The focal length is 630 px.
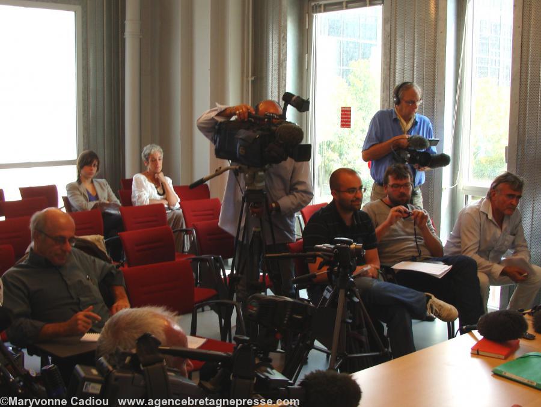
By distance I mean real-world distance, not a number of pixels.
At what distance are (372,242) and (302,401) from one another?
8.53ft

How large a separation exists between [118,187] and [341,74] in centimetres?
303

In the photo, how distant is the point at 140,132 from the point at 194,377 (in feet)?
17.7

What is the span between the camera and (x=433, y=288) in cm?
397

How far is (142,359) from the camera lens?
110 cm

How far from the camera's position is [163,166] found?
738 cm

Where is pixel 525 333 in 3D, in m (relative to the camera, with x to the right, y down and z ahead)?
(0.98, 0.50, 2.44)

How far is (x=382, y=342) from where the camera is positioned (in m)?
3.48

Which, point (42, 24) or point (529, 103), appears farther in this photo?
point (42, 24)

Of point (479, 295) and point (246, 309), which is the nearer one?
point (246, 309)

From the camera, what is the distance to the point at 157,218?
506 cm

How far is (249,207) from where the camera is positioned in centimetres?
374

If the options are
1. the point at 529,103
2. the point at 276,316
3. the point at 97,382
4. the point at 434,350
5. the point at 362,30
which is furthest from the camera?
the point at 362,30

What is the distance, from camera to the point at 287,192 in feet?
13.4

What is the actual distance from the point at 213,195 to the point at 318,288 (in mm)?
3214

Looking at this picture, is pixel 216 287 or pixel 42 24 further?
pixel 42 24

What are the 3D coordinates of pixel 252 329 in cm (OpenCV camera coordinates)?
(-8, 56, 284)

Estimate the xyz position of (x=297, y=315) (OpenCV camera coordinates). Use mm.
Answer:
(62, 259, 1458)

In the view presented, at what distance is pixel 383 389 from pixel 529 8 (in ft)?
11.7

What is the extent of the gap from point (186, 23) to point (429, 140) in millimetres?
3431

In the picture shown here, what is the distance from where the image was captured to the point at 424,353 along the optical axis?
7.59ft

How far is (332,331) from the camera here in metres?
3.09

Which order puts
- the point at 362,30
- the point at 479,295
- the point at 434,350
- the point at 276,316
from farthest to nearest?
the point at 362,30
the point at 479,295
the point at 434,350
the point at 276,316
